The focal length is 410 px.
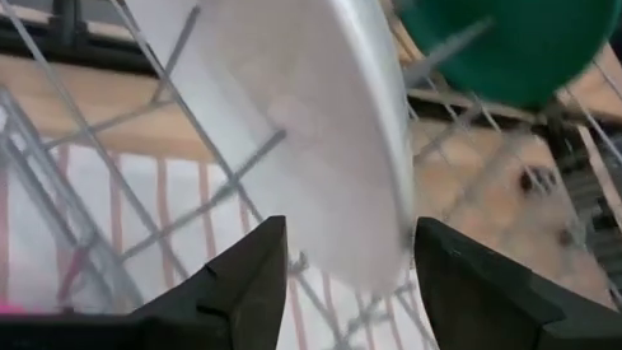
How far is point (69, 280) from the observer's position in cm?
24.3

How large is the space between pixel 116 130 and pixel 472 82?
35.9 centimetres

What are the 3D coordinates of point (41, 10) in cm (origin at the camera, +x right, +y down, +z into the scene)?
(-20.1, -12.2, 29.6)

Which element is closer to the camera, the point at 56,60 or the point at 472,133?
the point at 56,60

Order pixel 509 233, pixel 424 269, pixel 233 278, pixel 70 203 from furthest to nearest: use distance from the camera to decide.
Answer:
pixel 509 233, pixel 70 203, pixel 424 269, pixel 233 278

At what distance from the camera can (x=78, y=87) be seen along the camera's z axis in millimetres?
293

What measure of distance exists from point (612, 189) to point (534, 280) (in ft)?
2.736

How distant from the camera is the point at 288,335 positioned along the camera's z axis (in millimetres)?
309

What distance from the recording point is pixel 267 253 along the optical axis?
8.2 cm

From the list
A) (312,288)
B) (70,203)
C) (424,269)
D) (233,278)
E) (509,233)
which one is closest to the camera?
(233,278)

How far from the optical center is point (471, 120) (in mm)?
571

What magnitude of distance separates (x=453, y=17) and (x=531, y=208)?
301 mm

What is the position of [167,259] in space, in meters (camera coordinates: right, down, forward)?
(-0.099, 0.057, 0.280)

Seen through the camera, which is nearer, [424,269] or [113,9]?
[424,269]

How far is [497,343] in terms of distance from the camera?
0.065 m

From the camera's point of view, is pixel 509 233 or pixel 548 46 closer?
pixel 548 46

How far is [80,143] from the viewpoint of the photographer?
277 millimetres

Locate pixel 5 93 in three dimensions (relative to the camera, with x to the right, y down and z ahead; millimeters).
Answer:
(-197, -52, 257)

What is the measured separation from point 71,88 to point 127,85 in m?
0.039

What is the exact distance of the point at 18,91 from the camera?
27.0 cm

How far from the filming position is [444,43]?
44.1 cm

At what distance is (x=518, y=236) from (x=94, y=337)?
57.3cm

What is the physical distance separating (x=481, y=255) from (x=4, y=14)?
0.347 metres
